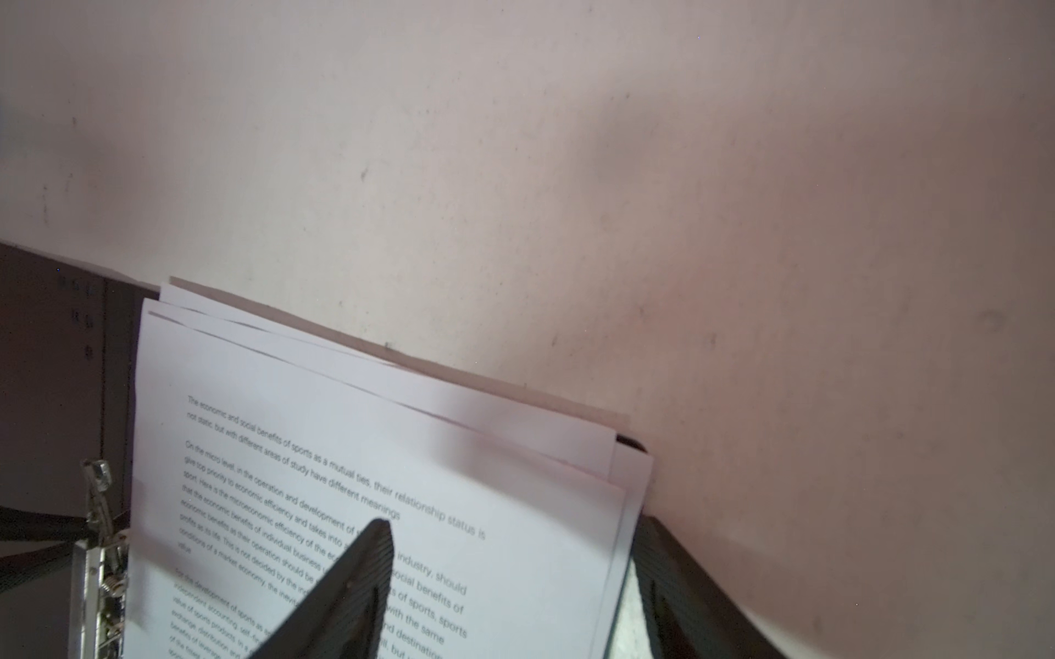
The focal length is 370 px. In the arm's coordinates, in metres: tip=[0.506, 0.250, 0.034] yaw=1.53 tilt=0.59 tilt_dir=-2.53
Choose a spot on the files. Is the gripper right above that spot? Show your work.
Files: pixel (371, 456)
Where the gripper would land: (524, 510)
Error right in the picture ≈ -0.055 m
Error up in the picture ≈ 0.008 m
Picture right, in the arm's axes = (cos(yaw), sin(yaw)) = (cos(1.53), sin(1.53)) = (0.041, 0.999)
Picture up, in the arm's axes = (-sin(yaw), cos(yaw)) = (-0.999, 0.041)
Move = error right × picture right + error up × picture up = -0.055 × (0.041, 0.999) + 0.008 × (-0.999, 0.041) = (-0.010, -0.055) m
Goal = tip + move = (0.506, 0.250) + (-0.010, -0.055) = (0.496, 0.195) m
Distance to move = √((-0.010)² + (-0.055)²) = 0.056 m
Lined up (within 0.02 m)? 0.056 ≥ 0.02, so no
